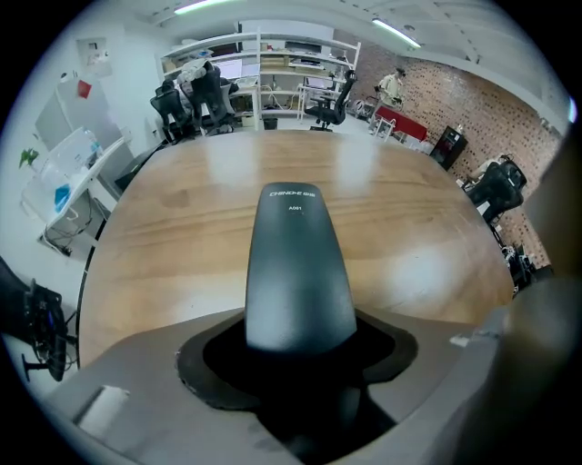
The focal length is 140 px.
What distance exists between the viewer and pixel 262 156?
20.2cm

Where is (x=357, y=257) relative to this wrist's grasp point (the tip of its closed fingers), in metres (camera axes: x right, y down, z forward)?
(0.052, -0.031, 0.009)

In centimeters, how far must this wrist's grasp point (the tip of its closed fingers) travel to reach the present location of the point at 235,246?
7.3

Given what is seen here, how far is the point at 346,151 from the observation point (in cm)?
24.1

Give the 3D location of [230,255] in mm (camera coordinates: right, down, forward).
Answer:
(-54, 19, 112)

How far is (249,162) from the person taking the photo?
19.1 centimetres

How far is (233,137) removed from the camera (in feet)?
0.810

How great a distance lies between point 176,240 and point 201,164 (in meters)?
0.143

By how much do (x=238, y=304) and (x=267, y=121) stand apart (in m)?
2.160

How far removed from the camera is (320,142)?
0.252m

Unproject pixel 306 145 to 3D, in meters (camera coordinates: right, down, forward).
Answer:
(0.024, -0.168, 0.235)

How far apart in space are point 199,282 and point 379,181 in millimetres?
270

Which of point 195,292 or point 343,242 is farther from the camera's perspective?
point 343,242

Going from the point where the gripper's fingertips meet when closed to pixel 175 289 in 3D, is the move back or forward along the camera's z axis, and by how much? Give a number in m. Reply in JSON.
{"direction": "back", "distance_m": 0.019}

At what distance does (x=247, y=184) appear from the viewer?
0.531ft

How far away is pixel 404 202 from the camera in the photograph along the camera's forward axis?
6.80 inches

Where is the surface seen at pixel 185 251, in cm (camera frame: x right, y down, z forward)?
(-10.2, 1.7, 10.9)

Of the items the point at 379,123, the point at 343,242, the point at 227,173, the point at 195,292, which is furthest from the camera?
the point at 379,123

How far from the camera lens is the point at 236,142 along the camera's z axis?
9.20 inches

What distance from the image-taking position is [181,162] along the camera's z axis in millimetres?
193

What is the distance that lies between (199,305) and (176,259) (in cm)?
5.1

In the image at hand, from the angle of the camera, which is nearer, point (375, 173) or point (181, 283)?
point (181, 283)

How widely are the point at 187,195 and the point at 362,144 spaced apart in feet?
1.199

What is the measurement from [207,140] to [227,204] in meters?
0.236

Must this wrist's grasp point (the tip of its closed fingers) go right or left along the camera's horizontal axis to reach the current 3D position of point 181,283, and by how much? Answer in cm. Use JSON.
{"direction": "left", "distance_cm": 10.3}

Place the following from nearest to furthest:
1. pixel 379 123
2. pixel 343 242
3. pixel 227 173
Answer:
pixel 343 242, pixel 227 173, pixel 379 123
